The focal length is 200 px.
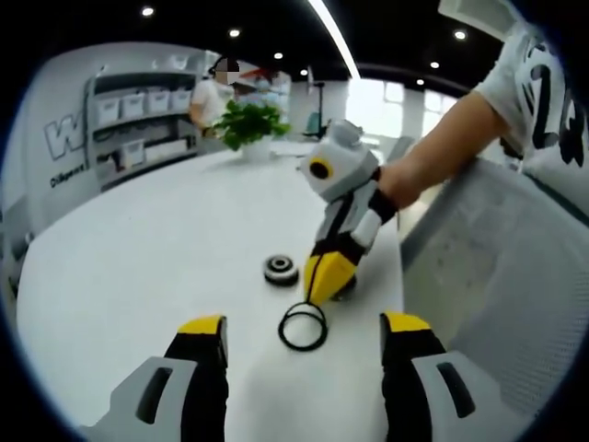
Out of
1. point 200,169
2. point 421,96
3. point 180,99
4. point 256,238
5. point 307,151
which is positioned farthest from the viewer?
point 421,96

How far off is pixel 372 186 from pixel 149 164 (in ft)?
8.043

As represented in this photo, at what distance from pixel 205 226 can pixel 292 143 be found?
1.572 m

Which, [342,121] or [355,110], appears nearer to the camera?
[342,121]

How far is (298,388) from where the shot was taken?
0.118 metres

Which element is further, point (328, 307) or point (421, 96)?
point (421, 96)

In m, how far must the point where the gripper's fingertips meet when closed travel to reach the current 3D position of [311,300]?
0.045

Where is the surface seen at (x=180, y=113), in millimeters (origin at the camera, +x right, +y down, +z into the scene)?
(-1445, -1362, 1749)

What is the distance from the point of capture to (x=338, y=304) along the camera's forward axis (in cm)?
20.0

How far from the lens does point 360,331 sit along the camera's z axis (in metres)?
0.168

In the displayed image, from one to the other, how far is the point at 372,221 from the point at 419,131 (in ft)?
16.960

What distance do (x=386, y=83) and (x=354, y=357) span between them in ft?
17.886

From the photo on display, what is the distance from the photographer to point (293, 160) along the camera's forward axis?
0.921 metres

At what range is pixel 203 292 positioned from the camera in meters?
0.203

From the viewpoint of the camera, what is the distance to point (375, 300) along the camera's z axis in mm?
203

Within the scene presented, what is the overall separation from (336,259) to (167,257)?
0.838 ft

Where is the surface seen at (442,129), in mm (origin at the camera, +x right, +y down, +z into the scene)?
(212, -146, 209)

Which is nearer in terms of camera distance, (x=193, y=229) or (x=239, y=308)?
(x=239, y=308)

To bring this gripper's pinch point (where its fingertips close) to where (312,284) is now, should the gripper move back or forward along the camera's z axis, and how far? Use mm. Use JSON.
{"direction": "forward", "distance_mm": 53}

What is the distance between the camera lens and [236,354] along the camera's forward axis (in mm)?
142

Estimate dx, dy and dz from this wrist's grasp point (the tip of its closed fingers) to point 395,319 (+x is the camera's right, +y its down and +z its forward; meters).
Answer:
(0.049, -0.007, -0.025)

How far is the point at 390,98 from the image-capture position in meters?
3.696

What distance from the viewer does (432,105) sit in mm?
3392

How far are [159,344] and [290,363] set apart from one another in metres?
0.132

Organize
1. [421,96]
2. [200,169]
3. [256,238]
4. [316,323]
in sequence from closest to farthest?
[316,323] → [256,238] → [200,169] → [421,96]

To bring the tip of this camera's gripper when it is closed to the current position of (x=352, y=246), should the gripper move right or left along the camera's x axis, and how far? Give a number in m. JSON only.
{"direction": "right", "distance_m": 0.042}

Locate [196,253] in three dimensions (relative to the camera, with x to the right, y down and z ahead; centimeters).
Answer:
(-15.8, 4.1, 26.6)
